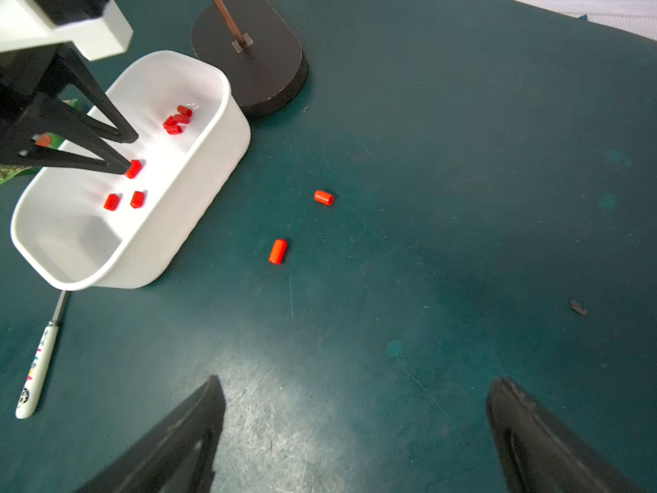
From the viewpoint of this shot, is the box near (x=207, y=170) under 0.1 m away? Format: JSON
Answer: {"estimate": false}
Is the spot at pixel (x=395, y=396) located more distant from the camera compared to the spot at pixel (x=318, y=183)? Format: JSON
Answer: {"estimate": false}
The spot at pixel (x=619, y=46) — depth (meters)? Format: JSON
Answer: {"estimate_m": 0.268}
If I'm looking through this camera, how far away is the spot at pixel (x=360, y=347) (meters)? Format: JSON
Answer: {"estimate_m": 0.246}
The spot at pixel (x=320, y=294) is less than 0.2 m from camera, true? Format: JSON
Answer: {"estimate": false}
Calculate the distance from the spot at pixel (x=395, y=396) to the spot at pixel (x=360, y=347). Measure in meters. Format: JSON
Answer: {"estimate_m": 0.046}
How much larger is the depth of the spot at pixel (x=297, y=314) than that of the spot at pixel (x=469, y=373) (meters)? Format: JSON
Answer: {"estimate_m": 0.054}
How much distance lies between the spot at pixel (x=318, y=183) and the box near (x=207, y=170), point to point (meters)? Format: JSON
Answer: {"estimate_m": 0.118}
